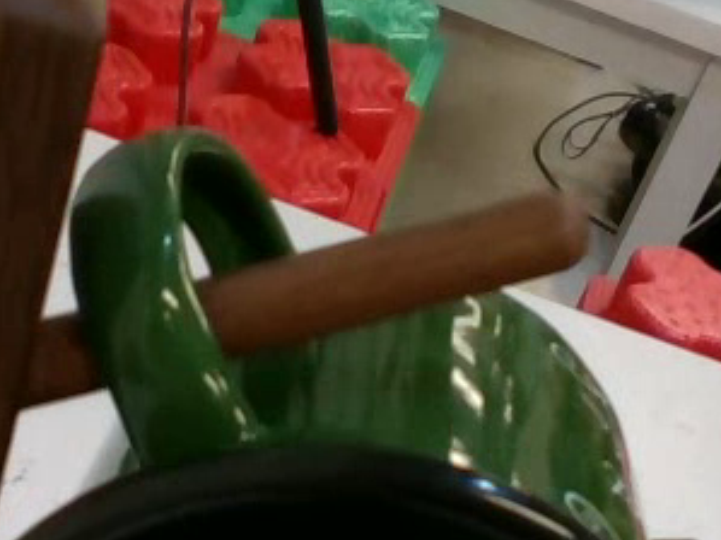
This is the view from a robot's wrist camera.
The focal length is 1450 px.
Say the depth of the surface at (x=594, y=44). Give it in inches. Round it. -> 51 in
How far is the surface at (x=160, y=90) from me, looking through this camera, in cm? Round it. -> 102 cm
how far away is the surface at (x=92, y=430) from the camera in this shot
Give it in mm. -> 582 mm
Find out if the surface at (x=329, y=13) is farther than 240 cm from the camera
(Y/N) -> N
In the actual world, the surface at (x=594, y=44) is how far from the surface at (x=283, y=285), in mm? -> 1180 mm
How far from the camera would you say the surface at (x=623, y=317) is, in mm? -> 932 mm
